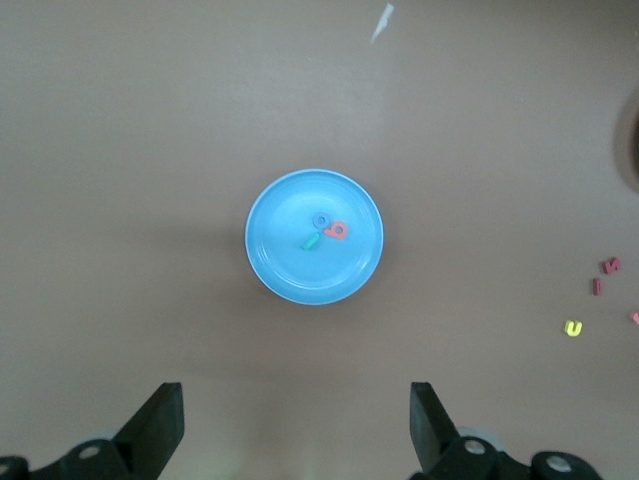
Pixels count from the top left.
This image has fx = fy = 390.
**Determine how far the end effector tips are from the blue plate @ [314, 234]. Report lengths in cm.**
41.2

